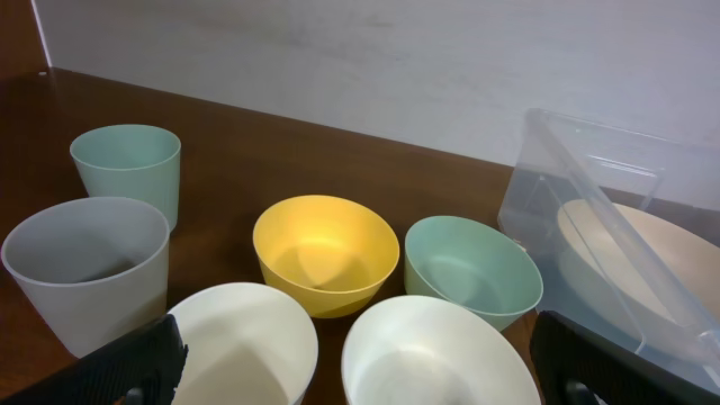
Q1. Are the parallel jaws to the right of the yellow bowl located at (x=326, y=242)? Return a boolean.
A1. true

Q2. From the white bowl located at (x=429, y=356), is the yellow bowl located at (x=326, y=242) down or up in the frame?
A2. up

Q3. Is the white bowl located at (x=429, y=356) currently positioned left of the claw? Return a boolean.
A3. false

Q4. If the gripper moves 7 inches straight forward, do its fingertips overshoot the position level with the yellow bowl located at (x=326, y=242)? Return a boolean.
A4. false

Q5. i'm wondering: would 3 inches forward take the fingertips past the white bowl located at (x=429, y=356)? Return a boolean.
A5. false

